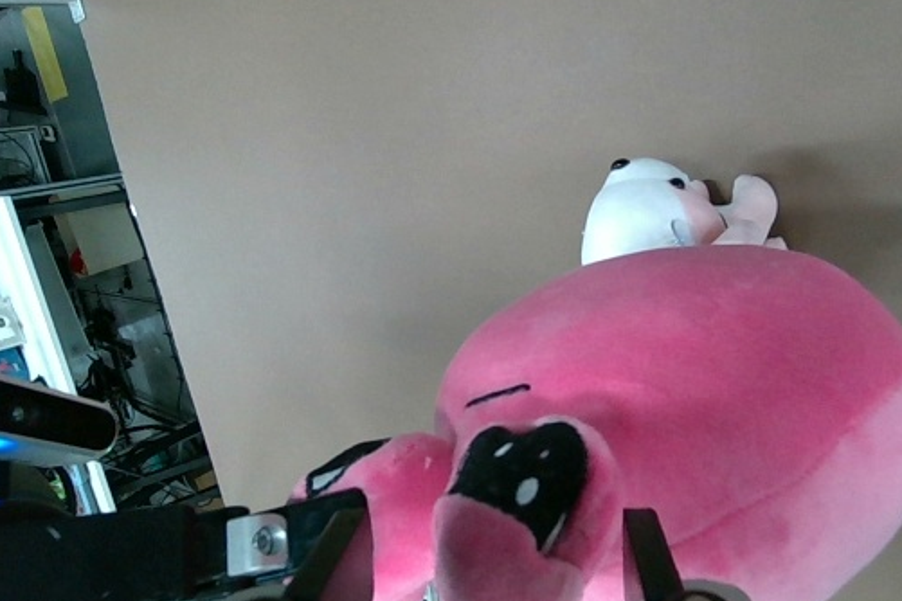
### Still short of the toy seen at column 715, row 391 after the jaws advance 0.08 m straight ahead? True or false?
False

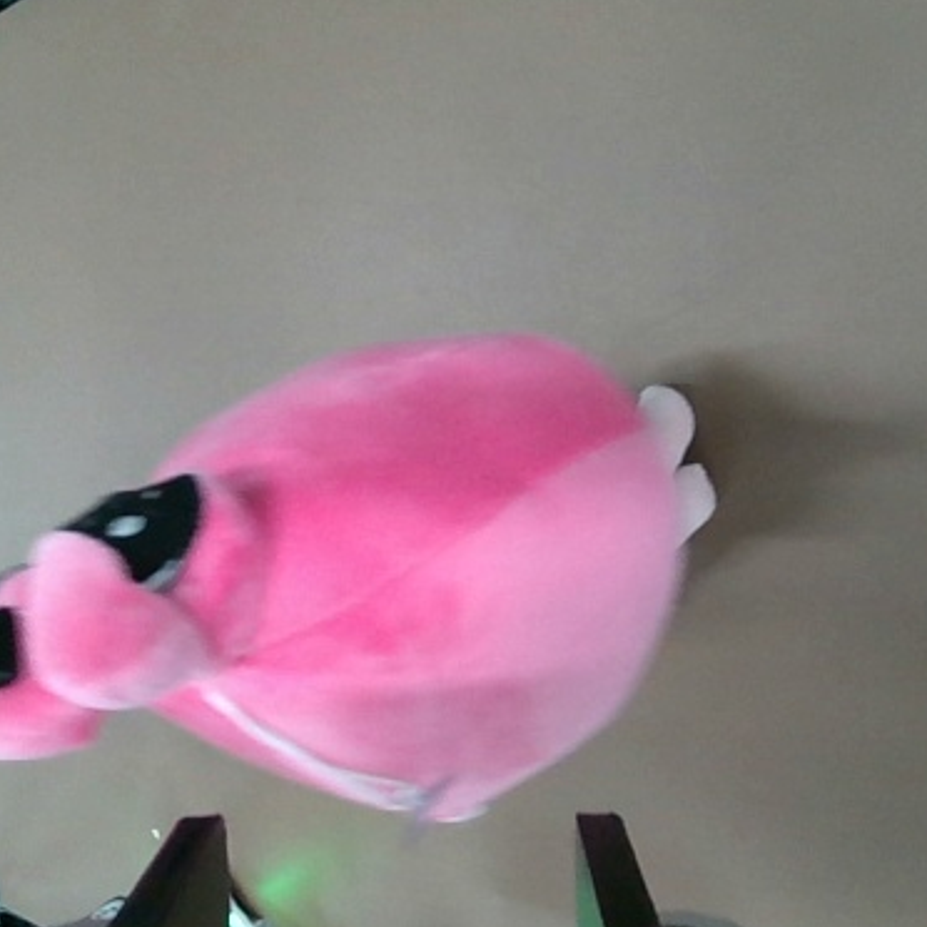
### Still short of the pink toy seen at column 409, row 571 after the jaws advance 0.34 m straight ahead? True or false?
False

